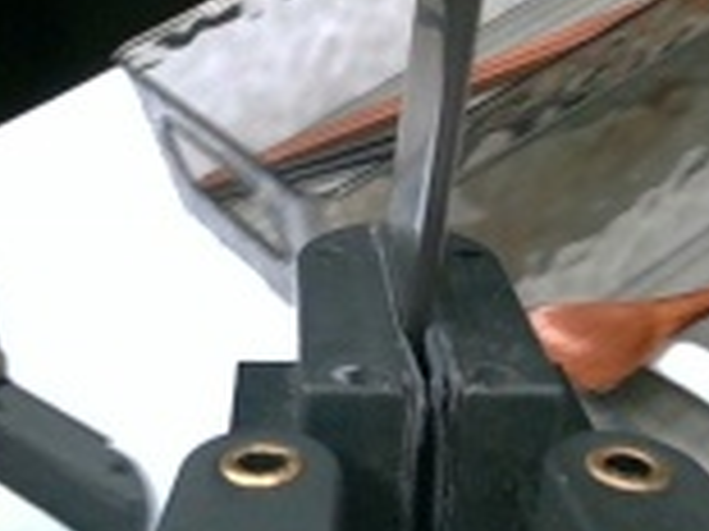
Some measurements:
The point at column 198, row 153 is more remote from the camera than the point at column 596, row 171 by 7 cm.
